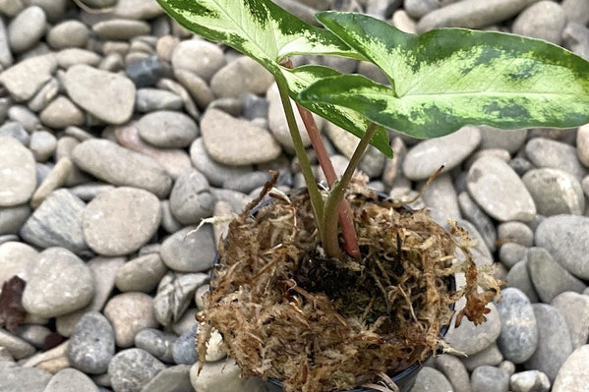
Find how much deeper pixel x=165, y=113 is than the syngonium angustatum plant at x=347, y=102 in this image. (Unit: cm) 19.3 centimeters
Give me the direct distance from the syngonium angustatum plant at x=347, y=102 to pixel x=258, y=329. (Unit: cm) 9.3 centimeters
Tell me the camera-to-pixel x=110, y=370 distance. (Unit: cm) 38.1 centimeters
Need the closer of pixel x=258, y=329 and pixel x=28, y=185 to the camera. pixel x=258, y=329
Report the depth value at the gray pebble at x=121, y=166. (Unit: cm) 43.7 centimeters
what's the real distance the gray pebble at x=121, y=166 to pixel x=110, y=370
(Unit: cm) 8.9 centimeters
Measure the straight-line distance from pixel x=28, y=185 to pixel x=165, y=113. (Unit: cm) 6.5 centimeters
